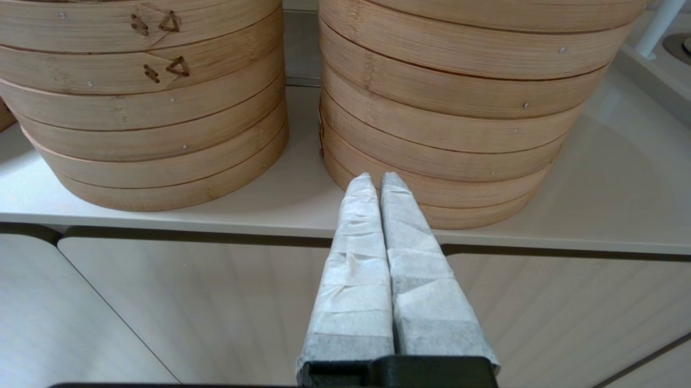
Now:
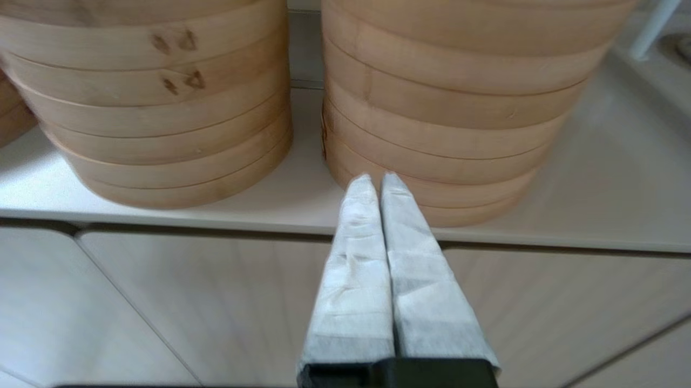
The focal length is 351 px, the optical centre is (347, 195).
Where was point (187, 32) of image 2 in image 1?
[168, 11]
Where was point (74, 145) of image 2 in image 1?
[46, 139]
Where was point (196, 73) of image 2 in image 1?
[180, 59]
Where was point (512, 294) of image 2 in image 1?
[523, 302]
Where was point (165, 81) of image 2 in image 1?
[144, 66]
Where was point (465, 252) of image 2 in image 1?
[474, 256]
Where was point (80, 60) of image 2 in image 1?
[48, 43]
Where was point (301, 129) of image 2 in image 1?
[297, 126]
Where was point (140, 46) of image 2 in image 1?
[116, 28]
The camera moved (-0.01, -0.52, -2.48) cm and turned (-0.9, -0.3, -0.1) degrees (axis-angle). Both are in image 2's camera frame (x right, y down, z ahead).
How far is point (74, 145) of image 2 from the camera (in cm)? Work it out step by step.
Match in image 1: (46, 139)
Lens distortion: small
Corrected for the turn = (46, 139) rotated by (0.9, 0.3, 0.1) degrees = (48, 133)
Disparity in x = 48 − 74 = -26 px
Pixels from centre = 48 − 347 = -299 px
Depth = (focal length × move right − pixels from centre × move ahead) / disparity = (351 × (-0.01) − (-299) × (-2.48)) / (-26) = (-3.51 − 741.52) / (-26) = -745.03 / (-26) = 28.7 cm
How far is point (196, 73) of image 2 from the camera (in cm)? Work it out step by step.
Match in image 1: (180, 59)
Lens distortion: small
Corrected for the turn = (180, 59) rotated by (0.9, 0.3, 0.1) degrees = (181, 53)
Disparity in y = 53 − 73 = -20 px
Pixels from centre = 53 − 195 = -142 px
Depth = (focal length × move down − pixels from centre × move ahead) / disparity = (351 × (-0.52) − (-142) × (-2.48)) / (-20) = (-182.52 − 352.16) / (-20) = -534.68 / (-20) = 26.7 cm
